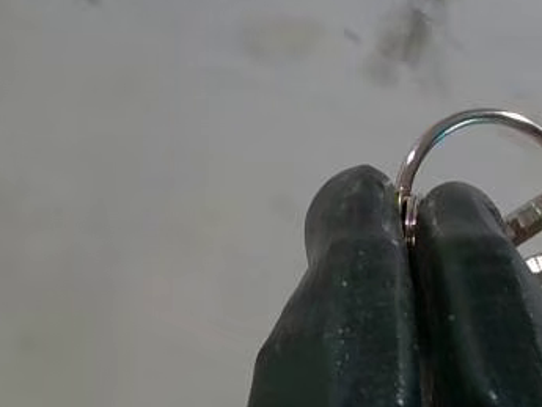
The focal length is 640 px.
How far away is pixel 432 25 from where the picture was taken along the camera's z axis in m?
0.596

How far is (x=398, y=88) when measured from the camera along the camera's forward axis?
621 mm

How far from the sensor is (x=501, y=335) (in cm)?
6.1

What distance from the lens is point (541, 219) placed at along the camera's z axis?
0.329ft

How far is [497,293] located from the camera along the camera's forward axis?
66 mm

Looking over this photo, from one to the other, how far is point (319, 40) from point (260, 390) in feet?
1.915

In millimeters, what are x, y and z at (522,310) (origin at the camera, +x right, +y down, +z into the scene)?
(26, 11, 64)

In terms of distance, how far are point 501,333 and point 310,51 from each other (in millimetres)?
583

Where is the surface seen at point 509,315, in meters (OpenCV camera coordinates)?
(0.025, 0.012, 0.063)

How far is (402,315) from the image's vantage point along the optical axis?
2.58 inches

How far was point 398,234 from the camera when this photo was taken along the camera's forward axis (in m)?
0.081

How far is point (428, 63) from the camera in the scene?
0.609m

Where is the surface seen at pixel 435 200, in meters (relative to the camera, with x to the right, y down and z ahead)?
(0.025, 0.000, 0.092)

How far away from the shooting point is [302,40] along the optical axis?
2.029 ft
